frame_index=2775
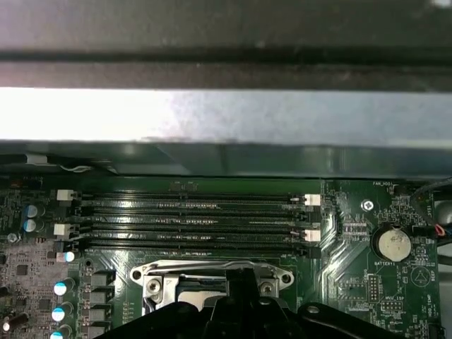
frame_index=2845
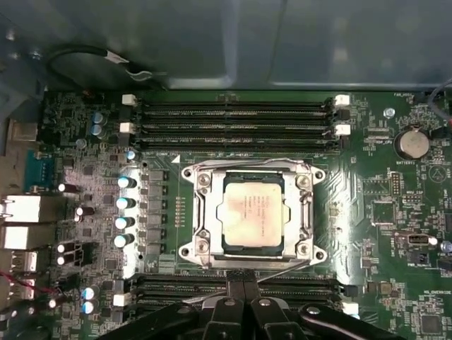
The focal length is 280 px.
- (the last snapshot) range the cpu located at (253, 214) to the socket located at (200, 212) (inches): 1.4
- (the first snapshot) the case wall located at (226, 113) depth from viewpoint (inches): 1.3
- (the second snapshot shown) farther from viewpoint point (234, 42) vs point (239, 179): point (239, 179)
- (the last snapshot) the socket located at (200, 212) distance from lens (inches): 7.7
